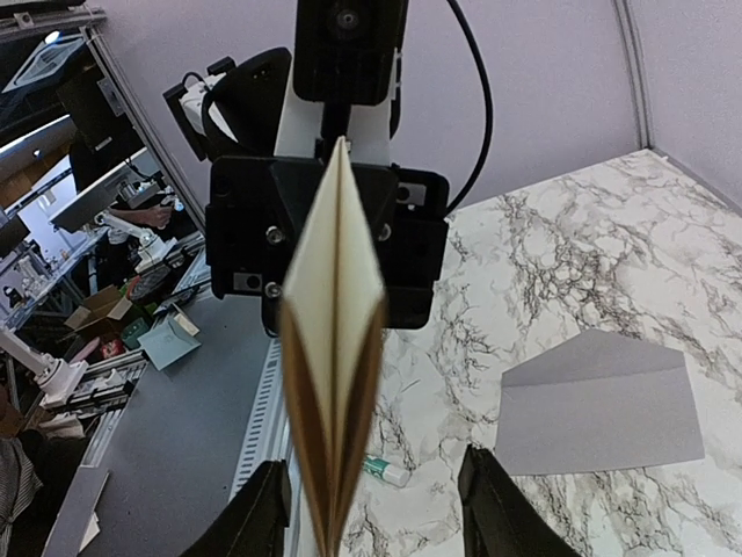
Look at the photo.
Question: Which way should I jog the tool to line it up with the grey envelope at (601, 403), left or right?
Answer: right

Question: Let me know the depth of the grey envelope at (601, 403). Answer in inches. Leave out the unit.
Answer: 14.1

